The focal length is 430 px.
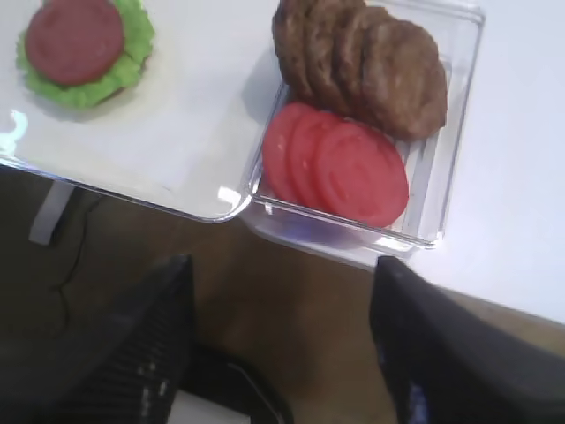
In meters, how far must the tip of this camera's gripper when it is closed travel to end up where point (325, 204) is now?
0.167

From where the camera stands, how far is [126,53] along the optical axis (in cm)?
35.4

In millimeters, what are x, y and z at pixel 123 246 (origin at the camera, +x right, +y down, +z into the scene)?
(-428, 125, 1143)

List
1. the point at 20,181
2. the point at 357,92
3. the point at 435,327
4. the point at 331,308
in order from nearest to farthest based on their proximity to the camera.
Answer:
the point at 435,327, the point at 357,92, the point at 331,308, the point at 20,181

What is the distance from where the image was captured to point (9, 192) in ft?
3.924

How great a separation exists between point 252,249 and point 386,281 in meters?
1.035

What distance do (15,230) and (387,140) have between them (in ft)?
3.814

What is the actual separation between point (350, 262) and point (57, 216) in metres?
1.040

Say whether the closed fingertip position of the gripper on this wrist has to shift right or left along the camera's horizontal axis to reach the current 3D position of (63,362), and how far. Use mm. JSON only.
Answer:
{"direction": "left", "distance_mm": 33}

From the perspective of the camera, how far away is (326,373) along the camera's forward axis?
3.397 feet

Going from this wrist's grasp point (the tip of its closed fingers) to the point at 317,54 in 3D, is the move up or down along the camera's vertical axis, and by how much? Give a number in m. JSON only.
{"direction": "up", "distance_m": 0.125}

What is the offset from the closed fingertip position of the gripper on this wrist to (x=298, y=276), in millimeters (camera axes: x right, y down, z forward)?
(36, 177, 990)

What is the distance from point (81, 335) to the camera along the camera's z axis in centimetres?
7.6

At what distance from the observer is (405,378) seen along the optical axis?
0.105 metres

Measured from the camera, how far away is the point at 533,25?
0.379m

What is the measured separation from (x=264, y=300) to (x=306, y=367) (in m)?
0.187

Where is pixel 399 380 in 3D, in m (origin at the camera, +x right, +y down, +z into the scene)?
(0.029, 0.045, 0.109)

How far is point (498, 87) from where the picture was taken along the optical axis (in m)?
0.360

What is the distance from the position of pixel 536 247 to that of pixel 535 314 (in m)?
0.048

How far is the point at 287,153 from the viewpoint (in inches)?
11.42

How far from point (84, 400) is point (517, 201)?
0.334 meters

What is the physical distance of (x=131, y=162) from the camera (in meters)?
0.346

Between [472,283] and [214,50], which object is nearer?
[472,283]

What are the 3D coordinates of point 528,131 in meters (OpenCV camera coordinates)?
(0.194, -0.054, 0.347)

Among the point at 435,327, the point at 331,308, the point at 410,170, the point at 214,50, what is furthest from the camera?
the point at 331,308

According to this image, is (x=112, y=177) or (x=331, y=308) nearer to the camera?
(x=112, y=177)

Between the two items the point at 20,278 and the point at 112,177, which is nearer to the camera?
the point at 112,177
